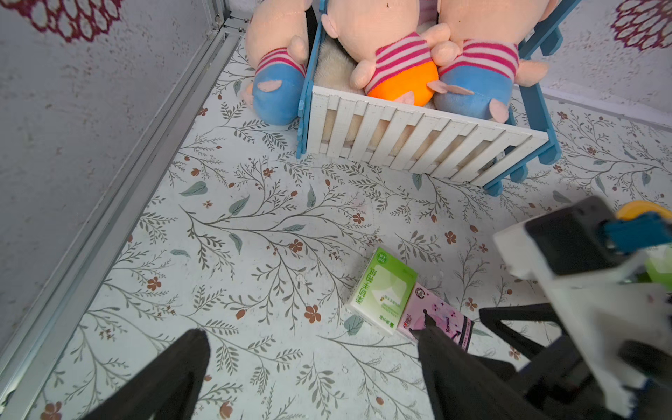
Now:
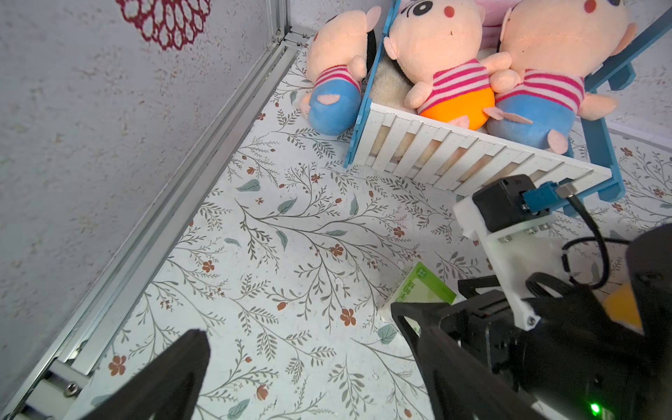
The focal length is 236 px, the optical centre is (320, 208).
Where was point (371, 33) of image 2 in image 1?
[309, 11]
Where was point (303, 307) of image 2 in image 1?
[265, 312]
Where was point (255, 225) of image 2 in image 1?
[205, 231]
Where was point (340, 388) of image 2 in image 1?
[310, 389]
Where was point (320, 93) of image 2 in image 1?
[260, 80]
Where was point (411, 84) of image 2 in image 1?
[355, 63]
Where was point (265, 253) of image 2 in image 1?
[218, 260]
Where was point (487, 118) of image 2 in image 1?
[432, 92]
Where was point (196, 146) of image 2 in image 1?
[132, 152]
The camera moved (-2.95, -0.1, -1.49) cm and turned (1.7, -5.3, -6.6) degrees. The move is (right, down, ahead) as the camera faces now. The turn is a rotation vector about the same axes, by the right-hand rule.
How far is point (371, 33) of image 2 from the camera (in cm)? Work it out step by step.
Match in image 1: (309, 11)
Lens distortion: small, but non-square pixels can throw off triangulation
Estimated depth ≈ 33.2 cm
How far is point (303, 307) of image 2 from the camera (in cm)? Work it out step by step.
Match in image 1: (265, 312)
Lens distortion: small
With the camera's turn undone = (265, 312) rotated by (-1.7, 5.3, 6.6) degrees = (275, 313)
Disparity in x = 275 - 303 = -28 px
Pixels from centre = 275 - 320 = -45 px
Depth = (focal length × move right - pixels from centre × move ahead) / disparity = (236 × (-2.95) - (-45) × (-1.49)) / (-28) = (-696.2 - 67.05) / (-28) = -763.25 / (-28) = 27.3 cm
